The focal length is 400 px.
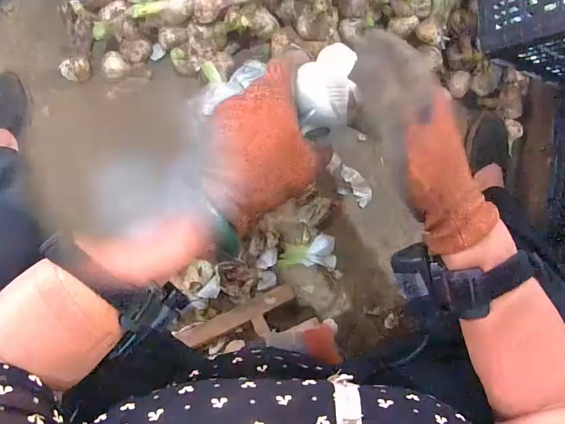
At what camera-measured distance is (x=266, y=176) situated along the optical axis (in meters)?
0.25

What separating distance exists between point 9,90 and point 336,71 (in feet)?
1.88

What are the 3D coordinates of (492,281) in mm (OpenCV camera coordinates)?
(143, 45, 238)

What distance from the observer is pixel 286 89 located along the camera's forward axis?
0.860 feet

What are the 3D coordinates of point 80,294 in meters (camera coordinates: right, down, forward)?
(-0.116, 0.048, 0.206)

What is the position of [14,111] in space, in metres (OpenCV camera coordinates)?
(-0.442, -0.173, 0.539)

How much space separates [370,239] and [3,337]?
0.56 metres

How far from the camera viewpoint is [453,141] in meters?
0.24

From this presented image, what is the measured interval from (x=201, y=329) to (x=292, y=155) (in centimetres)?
42.7

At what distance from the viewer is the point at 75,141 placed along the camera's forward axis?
58.6cm

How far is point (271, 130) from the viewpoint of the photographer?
0.830 ft

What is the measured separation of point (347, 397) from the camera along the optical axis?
220mm

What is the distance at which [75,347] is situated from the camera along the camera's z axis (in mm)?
202

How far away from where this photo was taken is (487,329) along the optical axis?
0.813 ft

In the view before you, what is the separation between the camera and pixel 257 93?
257 mm
